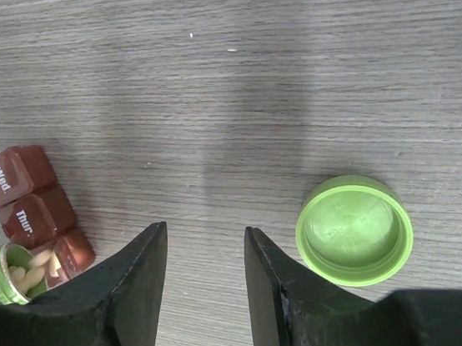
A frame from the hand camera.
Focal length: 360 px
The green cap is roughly forty-eight millimetres across.
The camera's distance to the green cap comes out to one hundred seventy-one millimetres.
